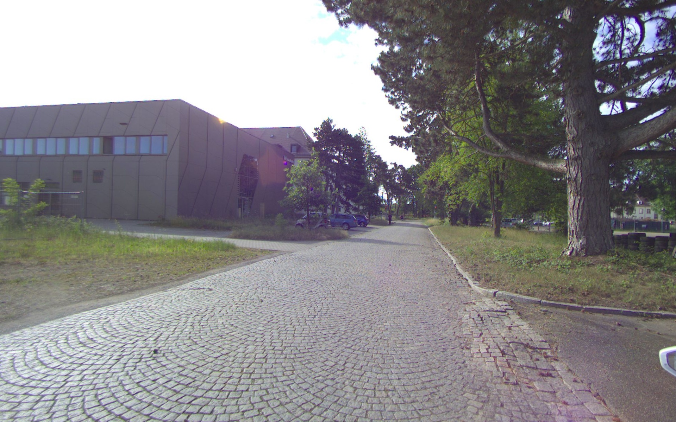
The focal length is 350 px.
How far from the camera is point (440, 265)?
10.3m

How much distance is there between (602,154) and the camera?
28.9 ft

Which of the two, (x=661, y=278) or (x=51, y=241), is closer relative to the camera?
(x=661, y=278)

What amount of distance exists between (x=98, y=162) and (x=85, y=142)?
5.04 m

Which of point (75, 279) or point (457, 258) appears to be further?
point (457, 258)

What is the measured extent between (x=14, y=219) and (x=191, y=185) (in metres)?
15.9

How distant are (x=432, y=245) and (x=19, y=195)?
2049 cm

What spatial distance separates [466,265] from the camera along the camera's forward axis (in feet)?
31.6

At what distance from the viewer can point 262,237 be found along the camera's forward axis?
17517mm

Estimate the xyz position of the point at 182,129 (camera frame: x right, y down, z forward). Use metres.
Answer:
(-13.49, -6.92, 29.62)

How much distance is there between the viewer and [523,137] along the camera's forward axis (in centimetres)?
1689

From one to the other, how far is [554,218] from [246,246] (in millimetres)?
20381

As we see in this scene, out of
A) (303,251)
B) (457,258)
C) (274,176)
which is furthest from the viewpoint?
(274,176)

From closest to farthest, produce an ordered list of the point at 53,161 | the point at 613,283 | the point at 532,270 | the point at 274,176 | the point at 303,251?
the point at 613,283 < the point at 532,270 < the point at 303,251 < the point at 53,161 < the point at 274,176

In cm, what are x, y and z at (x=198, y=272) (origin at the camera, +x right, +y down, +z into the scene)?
(-325, 129, 789)

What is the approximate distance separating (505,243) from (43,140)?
39.5 meters

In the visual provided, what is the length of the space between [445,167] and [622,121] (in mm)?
10355

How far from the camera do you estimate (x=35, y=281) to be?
646cm

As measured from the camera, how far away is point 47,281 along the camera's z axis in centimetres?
656

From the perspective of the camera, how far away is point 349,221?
33481 millimetres

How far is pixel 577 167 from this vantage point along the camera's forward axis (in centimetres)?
901

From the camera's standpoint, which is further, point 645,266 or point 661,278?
point 645,266

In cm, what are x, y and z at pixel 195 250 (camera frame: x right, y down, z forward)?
(-477, 116, 1136)
